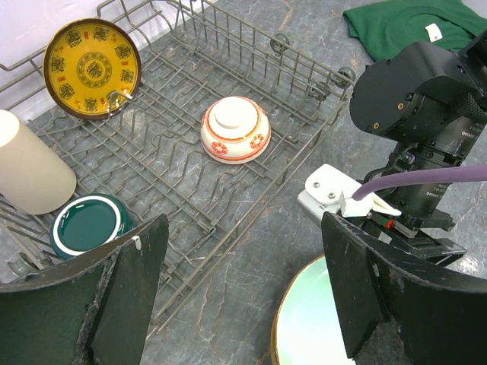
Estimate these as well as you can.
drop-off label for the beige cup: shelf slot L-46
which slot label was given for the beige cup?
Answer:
shelf slot L-46
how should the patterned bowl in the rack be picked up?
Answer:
gently, with a light, steady grip
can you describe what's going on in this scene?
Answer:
a wire dish rack holds several pieces of tableware, including a patterned plate, a bowl and a tall beige cup. a black robot gripper or arm is off to the right, and there's a green cloth in the top corner. dark gripper fingers show along the bottom edge, with a pale round item between them.
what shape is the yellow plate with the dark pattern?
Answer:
it's round.
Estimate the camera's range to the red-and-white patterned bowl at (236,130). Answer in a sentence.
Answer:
The red-and-white patterned bowl at (236,130) sits about 0.428 m away.
